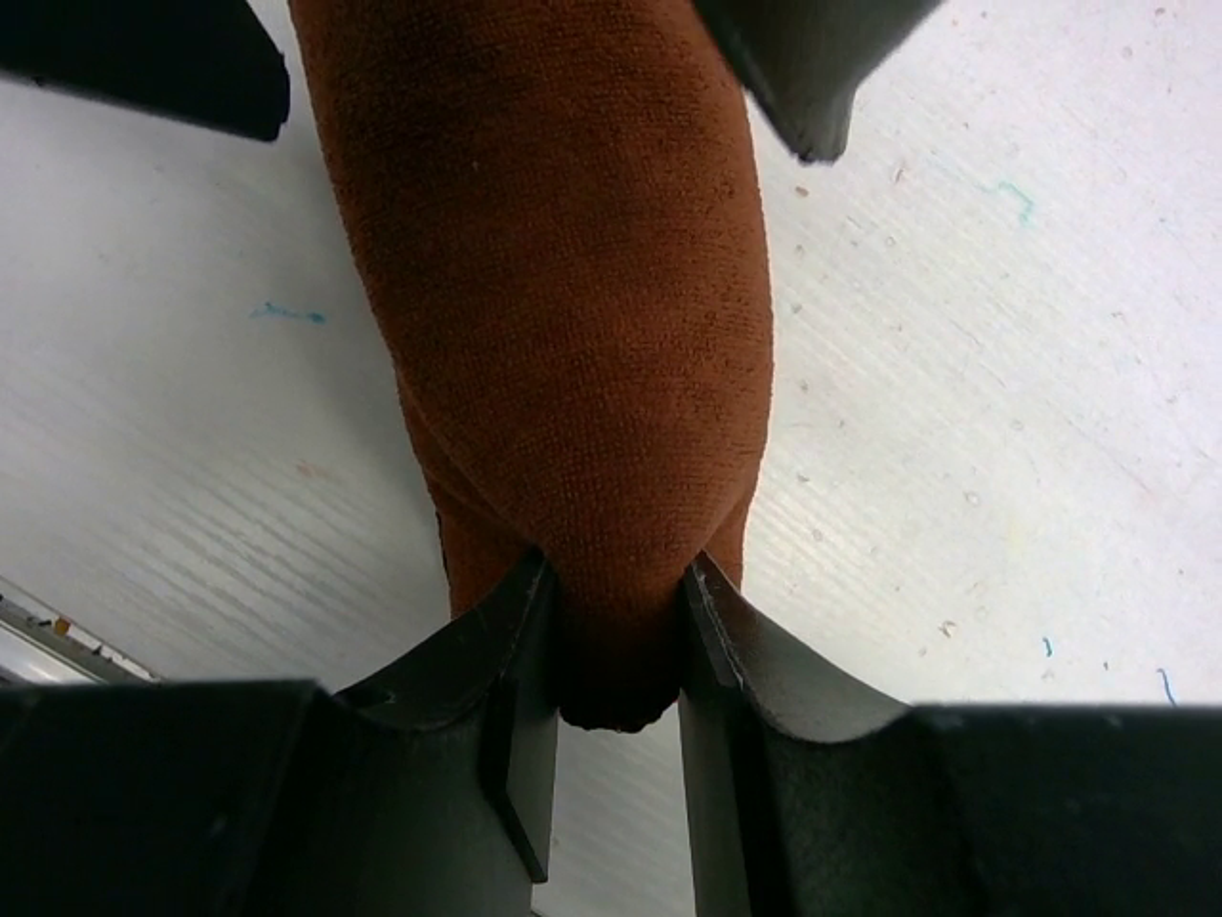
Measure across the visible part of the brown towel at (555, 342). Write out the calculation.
Real size ≈ 6.9 cm
Edges: (397, 380), (769, 293)
Size in the image = √((769 - 397)² + (380 - 293)²) = 382 px
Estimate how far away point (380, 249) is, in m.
0.126
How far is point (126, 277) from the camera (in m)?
0.167
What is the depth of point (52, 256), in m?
0.164
